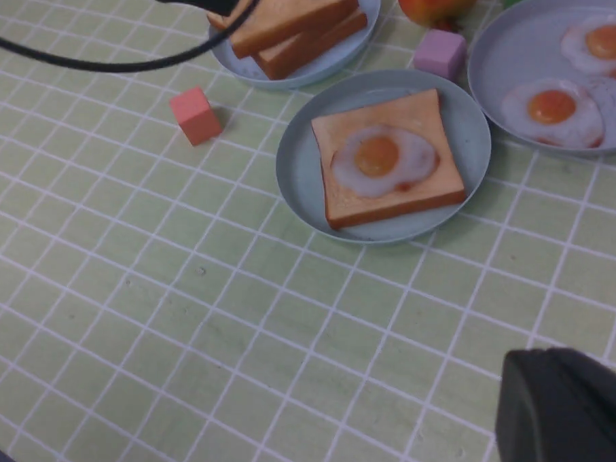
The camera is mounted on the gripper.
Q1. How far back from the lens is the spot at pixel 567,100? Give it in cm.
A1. It's about 52.9 cm away.

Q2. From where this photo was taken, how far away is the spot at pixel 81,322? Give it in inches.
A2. About 21.5 in from the camera.

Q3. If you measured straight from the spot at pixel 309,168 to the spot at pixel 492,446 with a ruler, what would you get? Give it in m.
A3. That's roughly 0.282 m.

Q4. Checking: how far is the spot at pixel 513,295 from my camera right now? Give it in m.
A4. That's 0.463 m.

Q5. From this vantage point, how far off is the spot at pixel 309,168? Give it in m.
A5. Roughly 0.568 m from the viewpoint.

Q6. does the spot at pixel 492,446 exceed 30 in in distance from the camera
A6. Nope.

